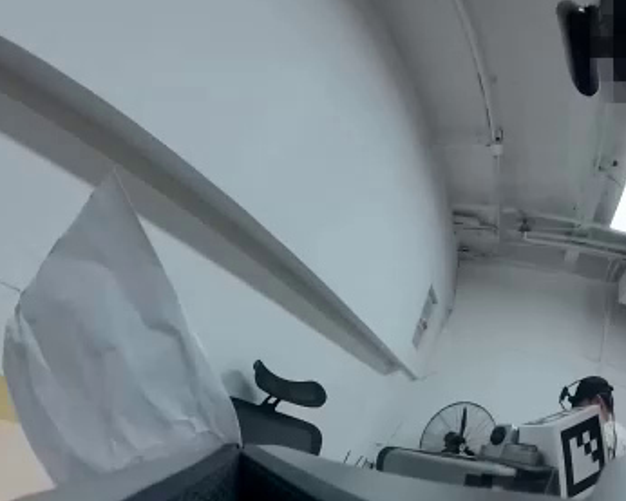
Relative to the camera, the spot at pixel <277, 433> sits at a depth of 97 cm.
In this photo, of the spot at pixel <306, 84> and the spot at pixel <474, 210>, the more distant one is the spot at pixel <474, 210>.
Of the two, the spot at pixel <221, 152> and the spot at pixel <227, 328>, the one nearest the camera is the spot at pixel <221, 152>.
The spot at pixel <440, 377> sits 308 cm from the camera.
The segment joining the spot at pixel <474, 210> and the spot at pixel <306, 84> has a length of 269 cm.
